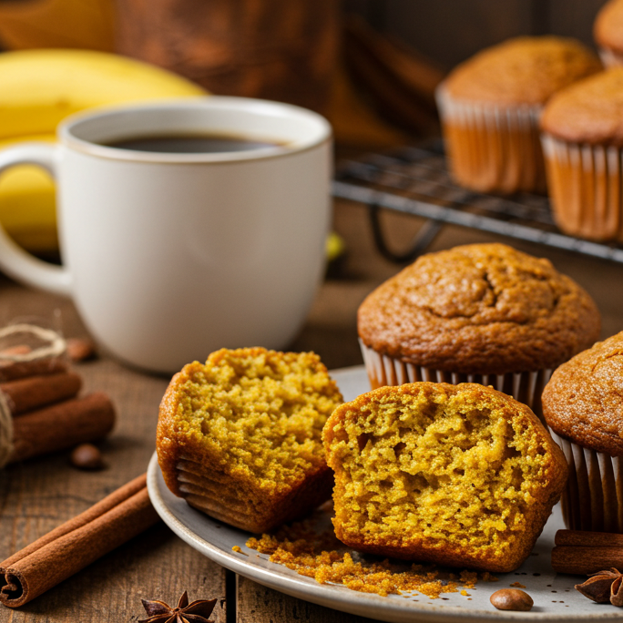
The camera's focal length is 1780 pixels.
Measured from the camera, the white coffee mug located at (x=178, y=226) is 62 centimeters away.
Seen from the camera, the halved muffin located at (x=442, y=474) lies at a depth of 50 centimeters.
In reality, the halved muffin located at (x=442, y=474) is 7 centimeters wide.
